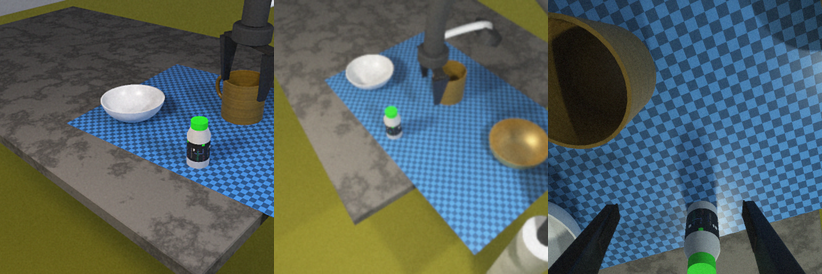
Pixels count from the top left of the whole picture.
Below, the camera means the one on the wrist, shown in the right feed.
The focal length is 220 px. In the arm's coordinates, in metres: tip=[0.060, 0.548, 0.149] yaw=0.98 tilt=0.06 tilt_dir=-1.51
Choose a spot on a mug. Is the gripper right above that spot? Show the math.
Mug: at (572, 78)
Spot straight below the gripper: (690, 144)
Error right in the picture ~ -0.121 m
Error up in the picture ~ 0.079 m
Picture right, in the arm's axes = (cos(yaw), sin(yaw)) = (cos(0.98), sin(0.98)) = (0.557, 0.830)
Picture up, in the arm's axes = (-sin(yaw), cos(yaw)) = (-0.830, 0.557)
Move = error right * picture right + error up * picture up = -0.121 * (0.557, 0.830) + 0.079 * (-0.830, 0.557) = (-0.133, -0.056) m
New position = tip + move = (0.060, 0.548) + (-0.133, -0.056) = (-0.073, 0.492) m
Distance to move = sqrt((-0.133)**2 + (-0.056)**2) = 0.144 m
Lined up (within 0.02 m)? 0.144 >= 0.02, so no
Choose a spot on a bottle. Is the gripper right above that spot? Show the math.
Bottle: at (701, 241)
Spot straight below the gripper: (690, 144)
Error right in the picture ~ 0.015 m
Error up in the picture ~ -0.085 m
Picture right, in the arm's axes = (cos(yaw), sin(yaw)) = (cos(0.98), sin(0.98)) = (0.557, 0.830)
Picture up, in the arm's axes = (-sin(yaw), cos(yaw)) = (-0.830, 0.557)
Move = error right * picture right + error up * picture up = 0.015 * (0.557, 0.830) + (-0.085) * (-0.830, 0.557) = (0.079, -0.035) m
New position = tip + move = (0.060, 0.548) + (0.079, -0.035) = (0.139, 0.513) m
Distance to move = sqrt(0.079**2 + (-0.035)**2) = 0.086 m
Lined up (within 0.02 m)? 0.086 >= 0.02, so no
